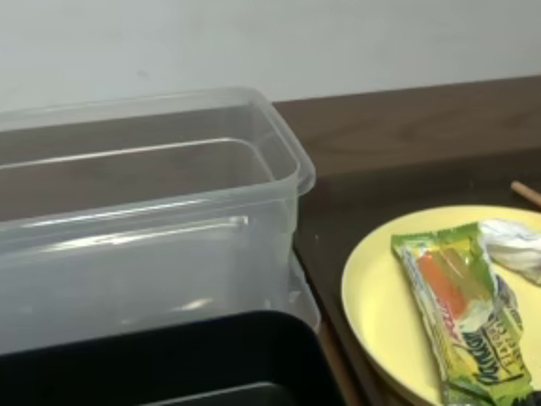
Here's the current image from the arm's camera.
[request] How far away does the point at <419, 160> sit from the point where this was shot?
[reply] approximately 20.1 in
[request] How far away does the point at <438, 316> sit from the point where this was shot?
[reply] approximately 13.2 in
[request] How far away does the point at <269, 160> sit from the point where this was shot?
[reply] approximately 13.2 in
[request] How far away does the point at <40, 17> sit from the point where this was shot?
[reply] approximately 20.9 in
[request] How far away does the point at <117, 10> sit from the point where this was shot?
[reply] approximately 21.4 in
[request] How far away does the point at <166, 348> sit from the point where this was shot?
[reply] approximately 11.2 in
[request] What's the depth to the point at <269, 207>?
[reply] approximately 11.3 in
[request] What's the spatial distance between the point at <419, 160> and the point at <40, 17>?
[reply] approximately 13.8 in
